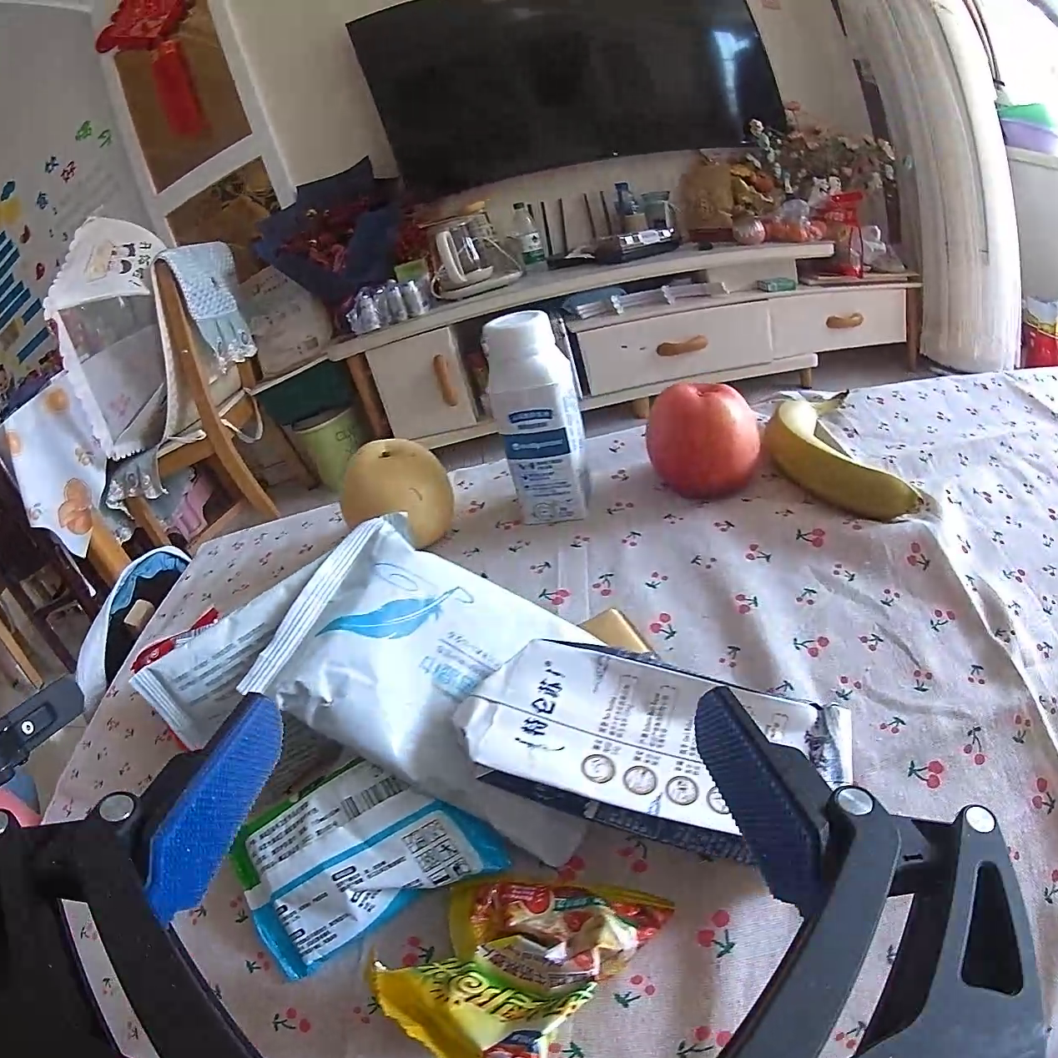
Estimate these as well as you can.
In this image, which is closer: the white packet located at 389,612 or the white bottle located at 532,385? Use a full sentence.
Of the white packet located at 389,612 and the white bottle located at 532,385, the one in front from the camera's view is the white packet.
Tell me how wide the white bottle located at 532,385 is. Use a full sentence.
From the image, the width of the white bottle located at 532,385 is estimated at 52 millimeters.
